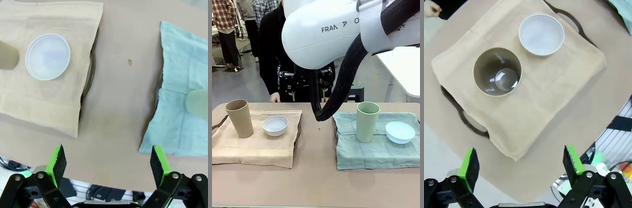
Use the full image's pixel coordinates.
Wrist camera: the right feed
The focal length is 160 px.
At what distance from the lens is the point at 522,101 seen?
42.4cm

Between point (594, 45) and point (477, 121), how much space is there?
1.329 ft

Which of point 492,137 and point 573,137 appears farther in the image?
point 573,137

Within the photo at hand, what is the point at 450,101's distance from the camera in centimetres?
40.3

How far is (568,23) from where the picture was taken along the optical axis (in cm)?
41.9

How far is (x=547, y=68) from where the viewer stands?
0.419 m

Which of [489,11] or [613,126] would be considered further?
[613,126]

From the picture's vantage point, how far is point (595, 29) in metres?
0.427

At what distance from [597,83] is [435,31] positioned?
1.539 m

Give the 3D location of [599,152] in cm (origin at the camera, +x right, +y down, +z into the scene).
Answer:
(29.8, 20.1, 59.1)

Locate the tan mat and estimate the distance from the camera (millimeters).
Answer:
[548, 92], 423 millimeters

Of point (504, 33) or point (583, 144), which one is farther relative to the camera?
point (583, 144)

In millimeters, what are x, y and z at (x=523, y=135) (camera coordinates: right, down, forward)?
(-11, 86, 418)

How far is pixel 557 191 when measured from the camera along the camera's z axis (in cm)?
58.6

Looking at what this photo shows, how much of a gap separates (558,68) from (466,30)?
0.293 m

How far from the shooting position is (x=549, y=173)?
0.446 meters

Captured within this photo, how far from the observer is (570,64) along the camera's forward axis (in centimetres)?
41.8

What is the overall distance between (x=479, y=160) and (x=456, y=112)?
0.520 feet
